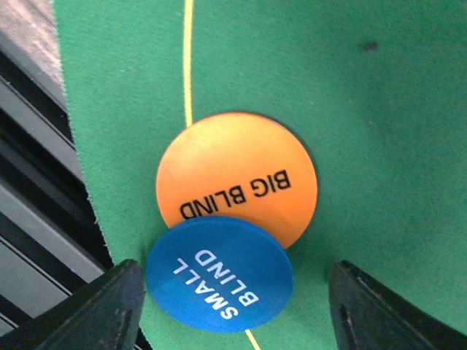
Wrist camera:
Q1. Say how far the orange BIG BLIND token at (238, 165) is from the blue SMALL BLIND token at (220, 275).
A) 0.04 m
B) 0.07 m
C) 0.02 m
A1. A)

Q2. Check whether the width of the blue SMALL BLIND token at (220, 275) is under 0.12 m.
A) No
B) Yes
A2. B)

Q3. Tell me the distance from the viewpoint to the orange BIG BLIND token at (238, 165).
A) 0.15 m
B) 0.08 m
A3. B)

